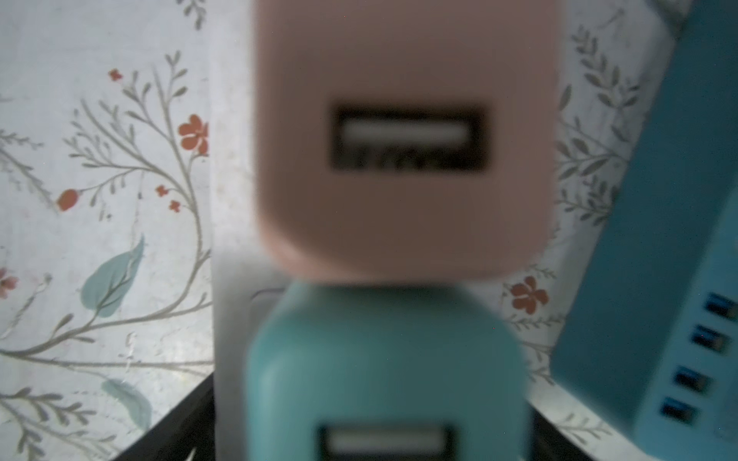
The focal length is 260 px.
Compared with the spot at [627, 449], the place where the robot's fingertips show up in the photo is higher.
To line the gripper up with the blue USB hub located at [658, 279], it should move 3.8 inches right and 1.4 inches up.
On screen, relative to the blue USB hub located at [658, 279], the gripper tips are lower.
